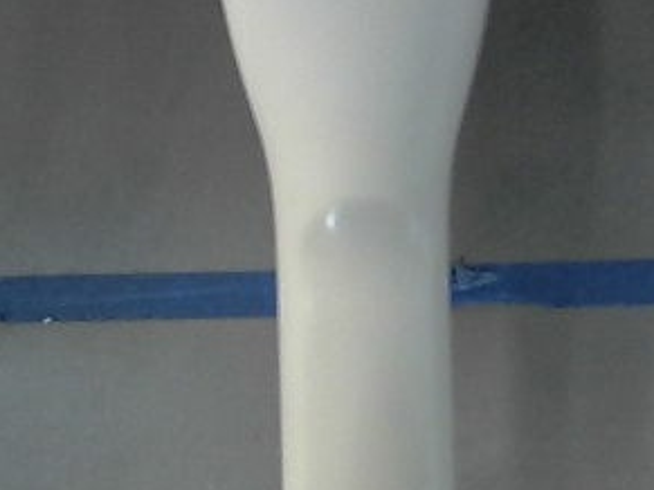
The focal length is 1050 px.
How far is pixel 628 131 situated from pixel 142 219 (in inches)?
3.76

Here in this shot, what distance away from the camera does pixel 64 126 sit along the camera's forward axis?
0.199m

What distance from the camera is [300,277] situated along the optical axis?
0.141 meters

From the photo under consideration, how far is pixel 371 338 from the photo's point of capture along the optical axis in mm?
137

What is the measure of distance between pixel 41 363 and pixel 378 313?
0.341ft

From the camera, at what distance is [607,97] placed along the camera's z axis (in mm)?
203

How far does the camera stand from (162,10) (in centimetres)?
19.2

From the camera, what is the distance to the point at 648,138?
0.679 feet

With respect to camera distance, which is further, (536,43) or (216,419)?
(216,419)

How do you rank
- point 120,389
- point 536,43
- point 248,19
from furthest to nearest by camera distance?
1. point 120,389
2. point 536,43
3. point 248,19

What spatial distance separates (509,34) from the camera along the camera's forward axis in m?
0.198

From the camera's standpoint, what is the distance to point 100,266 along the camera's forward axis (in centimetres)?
20.9

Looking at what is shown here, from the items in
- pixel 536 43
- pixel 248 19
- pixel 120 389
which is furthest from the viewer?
pixel 120 389

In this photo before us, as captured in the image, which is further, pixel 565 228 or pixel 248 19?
pixel 565 228

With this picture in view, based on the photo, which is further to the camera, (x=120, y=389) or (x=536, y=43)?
(x=120, y=389)

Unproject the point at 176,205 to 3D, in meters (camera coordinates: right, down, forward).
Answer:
(-0.029, -0.008, 0.206)

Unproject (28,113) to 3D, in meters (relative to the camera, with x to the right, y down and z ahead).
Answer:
(-0.056, -0.024, 0.197)

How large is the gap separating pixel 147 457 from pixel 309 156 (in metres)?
0.109

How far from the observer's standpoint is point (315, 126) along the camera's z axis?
0.140 metres

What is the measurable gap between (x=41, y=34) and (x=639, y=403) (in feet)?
0.474

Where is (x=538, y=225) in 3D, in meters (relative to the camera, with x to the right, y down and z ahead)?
(0.042, -0.004, 0.212)

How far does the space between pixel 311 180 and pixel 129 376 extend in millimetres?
95
